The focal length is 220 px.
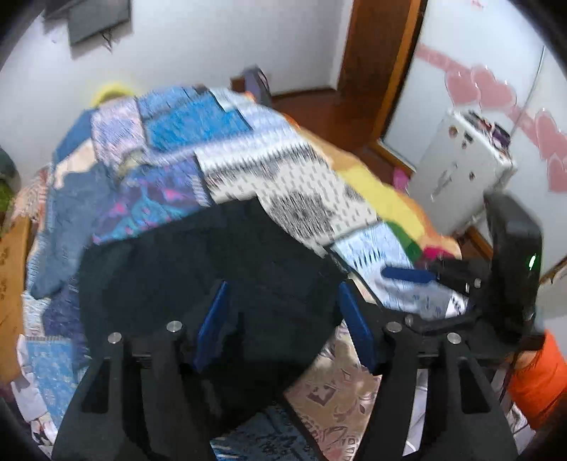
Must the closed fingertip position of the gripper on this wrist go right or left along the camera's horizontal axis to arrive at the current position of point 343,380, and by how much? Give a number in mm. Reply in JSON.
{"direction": "right", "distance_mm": 50}

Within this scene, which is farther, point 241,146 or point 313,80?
point 313,80

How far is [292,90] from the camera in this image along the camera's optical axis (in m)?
1.819

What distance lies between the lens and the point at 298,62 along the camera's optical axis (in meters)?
1.587

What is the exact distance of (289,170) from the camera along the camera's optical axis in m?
0.386

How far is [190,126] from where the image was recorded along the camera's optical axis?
1.479ft

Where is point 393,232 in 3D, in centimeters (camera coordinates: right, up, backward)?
(17.6, -0.7, -31.9)

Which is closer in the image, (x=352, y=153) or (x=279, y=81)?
(x=352, y=153)

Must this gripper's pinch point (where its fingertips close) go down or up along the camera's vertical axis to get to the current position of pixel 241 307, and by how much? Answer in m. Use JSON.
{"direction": "down", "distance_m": 0.037}

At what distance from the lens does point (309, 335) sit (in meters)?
0.173

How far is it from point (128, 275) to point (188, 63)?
154.7 cm

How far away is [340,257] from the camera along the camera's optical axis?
0.262 meters

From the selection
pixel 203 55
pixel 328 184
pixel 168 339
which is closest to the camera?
pixel 168 339

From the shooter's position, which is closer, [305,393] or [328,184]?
[305,393]

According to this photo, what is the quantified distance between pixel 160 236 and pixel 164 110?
0.518 meters

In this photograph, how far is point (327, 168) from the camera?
0.397 meters

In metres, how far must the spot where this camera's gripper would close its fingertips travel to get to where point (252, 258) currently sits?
0.100

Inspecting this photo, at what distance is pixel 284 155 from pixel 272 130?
0.309 ft

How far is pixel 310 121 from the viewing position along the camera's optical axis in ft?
5.222

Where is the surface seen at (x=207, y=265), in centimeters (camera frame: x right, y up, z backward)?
(-7.9, -3.8, -21.1)

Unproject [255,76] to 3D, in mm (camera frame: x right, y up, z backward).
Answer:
(-213, 1108, -1297)

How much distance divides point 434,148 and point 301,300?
985 millimetres

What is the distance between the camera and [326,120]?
164.1cm

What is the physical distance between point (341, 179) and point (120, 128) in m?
0.624

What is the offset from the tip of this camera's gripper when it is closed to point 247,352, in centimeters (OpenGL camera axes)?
(-3.0, -6.8, -2.7)

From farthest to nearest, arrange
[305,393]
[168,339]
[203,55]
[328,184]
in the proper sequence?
[203,55]
[328,184]
[305,393]
[168,339]

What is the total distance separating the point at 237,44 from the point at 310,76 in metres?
0.905
